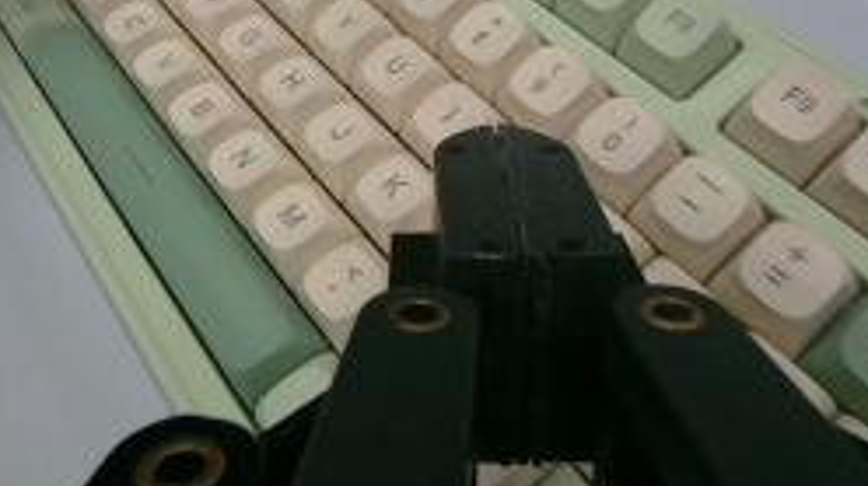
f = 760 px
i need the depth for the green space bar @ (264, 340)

around 5.5 inches

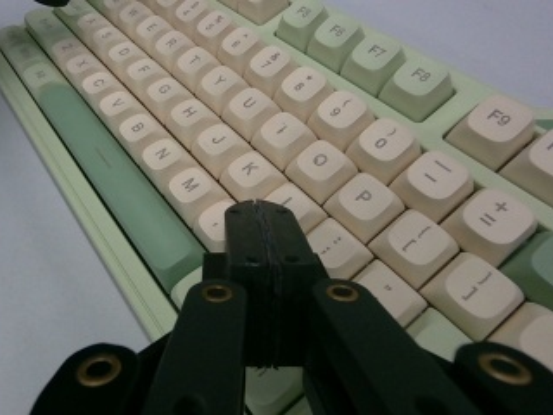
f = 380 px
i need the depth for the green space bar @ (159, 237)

around 4.9 inches

